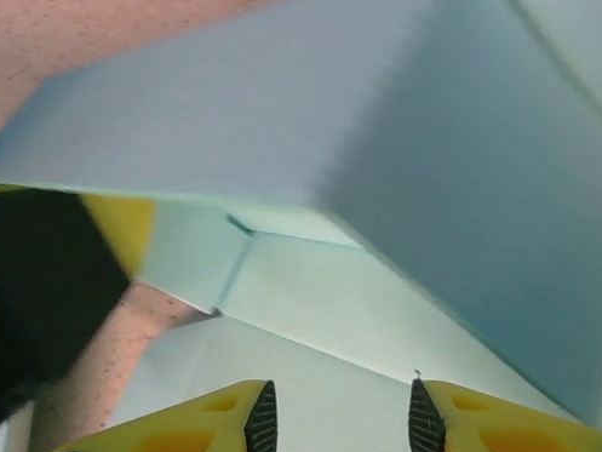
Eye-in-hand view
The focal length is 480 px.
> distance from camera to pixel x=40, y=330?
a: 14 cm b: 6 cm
a
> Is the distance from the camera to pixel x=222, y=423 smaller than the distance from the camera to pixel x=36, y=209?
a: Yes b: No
a
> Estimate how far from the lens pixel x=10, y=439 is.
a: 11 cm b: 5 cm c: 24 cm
c
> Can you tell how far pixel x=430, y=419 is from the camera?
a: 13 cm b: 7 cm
b
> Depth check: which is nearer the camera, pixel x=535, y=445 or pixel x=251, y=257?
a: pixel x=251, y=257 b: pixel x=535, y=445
b
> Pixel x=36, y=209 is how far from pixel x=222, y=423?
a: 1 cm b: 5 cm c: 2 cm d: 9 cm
d
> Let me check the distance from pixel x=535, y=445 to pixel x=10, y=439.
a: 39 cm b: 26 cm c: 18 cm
b
